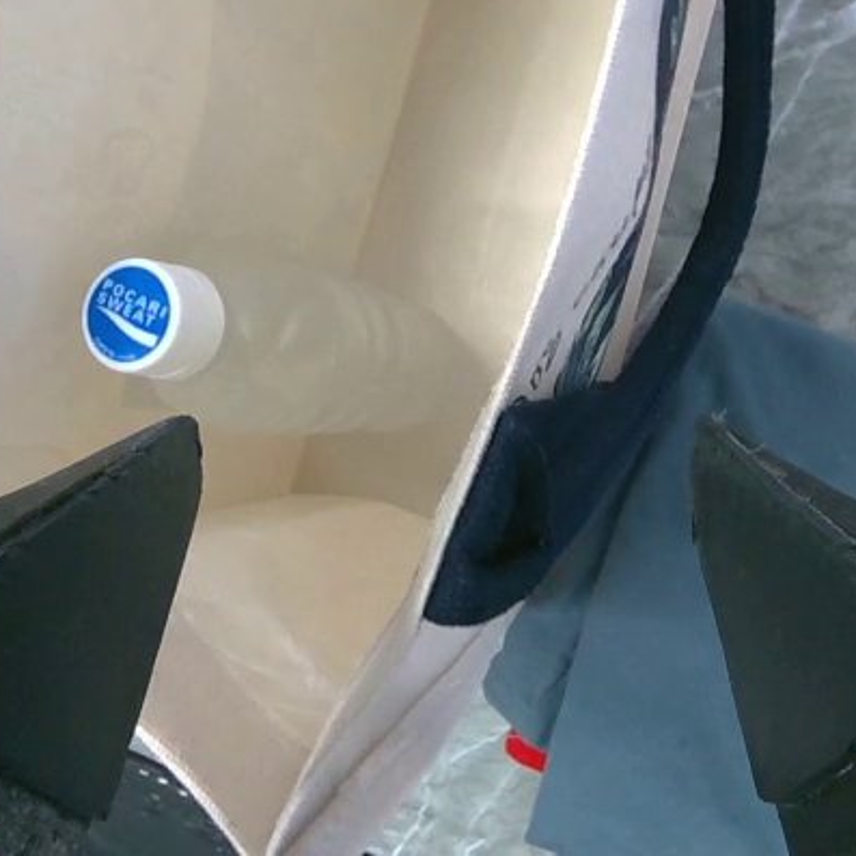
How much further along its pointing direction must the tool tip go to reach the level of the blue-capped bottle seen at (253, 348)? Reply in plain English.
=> Counting only the direction the gripper points, the blue-capped bottle seen at (253, 348) is ahead of the jaw tips by 70 mm.
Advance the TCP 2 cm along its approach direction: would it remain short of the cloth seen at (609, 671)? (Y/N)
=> Y
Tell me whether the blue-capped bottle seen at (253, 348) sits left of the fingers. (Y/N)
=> Y
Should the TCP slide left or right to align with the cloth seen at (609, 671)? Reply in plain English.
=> To center on the cloth seen at (609, 671), the arm must translate right.
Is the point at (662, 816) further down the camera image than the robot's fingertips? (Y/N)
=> Y.
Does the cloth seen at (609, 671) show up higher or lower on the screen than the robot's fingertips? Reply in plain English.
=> The cloth seen at (609, 671) is lower in the frame.
